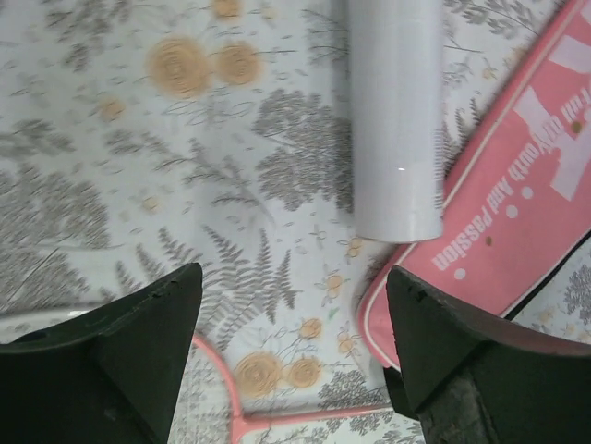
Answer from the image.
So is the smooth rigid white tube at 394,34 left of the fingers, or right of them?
For the smooth rigid white tube at 394,34, it's right.
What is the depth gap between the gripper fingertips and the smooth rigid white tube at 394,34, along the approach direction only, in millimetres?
Approx. 162 mm.
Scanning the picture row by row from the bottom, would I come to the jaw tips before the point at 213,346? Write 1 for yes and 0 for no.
0.
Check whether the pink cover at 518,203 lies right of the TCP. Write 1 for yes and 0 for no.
1
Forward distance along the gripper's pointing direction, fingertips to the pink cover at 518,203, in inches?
5.6 in or so.
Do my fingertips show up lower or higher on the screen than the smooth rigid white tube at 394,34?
In the camera image, the fingertips appear lower than the smooth rigid white tube at 394,34.
